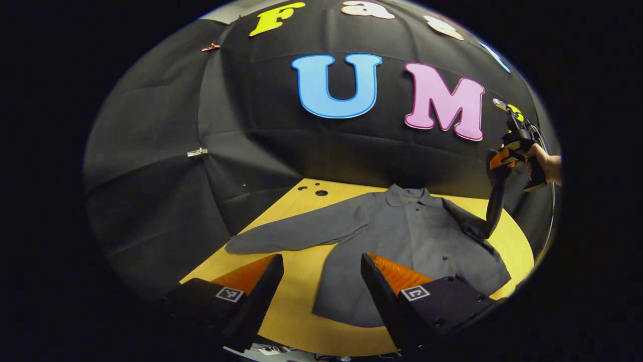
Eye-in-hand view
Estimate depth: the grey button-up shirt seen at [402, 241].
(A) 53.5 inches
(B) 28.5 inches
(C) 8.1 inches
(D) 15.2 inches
D
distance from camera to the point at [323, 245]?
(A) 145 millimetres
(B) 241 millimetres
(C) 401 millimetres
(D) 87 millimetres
C
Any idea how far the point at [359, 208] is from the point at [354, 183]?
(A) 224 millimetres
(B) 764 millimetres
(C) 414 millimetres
A
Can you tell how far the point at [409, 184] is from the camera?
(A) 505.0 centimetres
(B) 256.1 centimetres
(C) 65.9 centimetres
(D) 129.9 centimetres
C
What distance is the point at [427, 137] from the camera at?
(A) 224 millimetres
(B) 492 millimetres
B
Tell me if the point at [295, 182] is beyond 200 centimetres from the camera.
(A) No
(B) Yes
A
